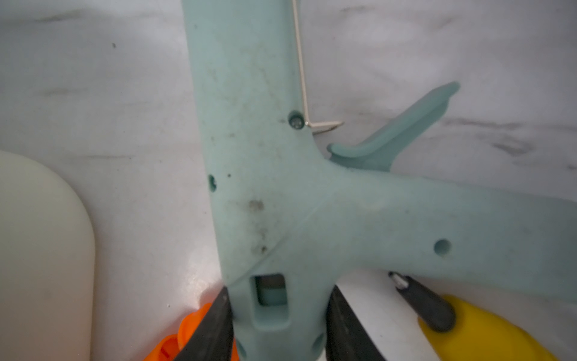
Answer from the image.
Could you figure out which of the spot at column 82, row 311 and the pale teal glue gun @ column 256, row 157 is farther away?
The spot at column 82, row 311, I'd say.
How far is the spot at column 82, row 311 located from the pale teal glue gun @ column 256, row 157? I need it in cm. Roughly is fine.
15 cm or so.
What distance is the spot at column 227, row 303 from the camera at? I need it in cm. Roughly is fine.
Maybe 8 cm.
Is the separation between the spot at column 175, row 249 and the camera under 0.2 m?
Yep
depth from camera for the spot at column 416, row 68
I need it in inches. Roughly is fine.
The spot at column 416, row 68 sits about 4 in away.
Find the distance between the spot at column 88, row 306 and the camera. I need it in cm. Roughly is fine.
It's about 12 cm away.
